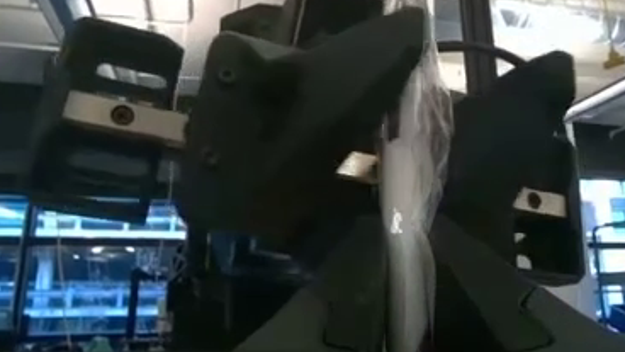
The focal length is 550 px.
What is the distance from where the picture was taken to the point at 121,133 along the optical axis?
0.164 metres

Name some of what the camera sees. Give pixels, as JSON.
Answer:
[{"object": "clear wrapper", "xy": [423, 124]}]

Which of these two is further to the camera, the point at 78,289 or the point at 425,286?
the point at 78,289

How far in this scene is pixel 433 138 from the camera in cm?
10.3

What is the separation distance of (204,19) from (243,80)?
11.823ft

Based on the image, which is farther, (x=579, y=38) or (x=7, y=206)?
(x=7, y=206)

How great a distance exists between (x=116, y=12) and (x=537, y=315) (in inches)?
148.82

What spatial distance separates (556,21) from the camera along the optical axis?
2.874 m

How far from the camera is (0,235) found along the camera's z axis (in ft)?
13.258

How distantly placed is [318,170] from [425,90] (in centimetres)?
3.9

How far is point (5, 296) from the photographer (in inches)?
152.68

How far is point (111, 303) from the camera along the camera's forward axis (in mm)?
3884

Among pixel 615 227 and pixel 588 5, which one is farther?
pixel 615 227

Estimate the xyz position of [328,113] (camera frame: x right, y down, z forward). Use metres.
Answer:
(0.004, -0.015, 0.127)

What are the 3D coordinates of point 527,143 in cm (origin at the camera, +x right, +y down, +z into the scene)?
(5.9, -0.9, 14.5)

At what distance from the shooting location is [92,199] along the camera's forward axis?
16.2 cm

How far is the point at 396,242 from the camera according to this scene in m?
0.098
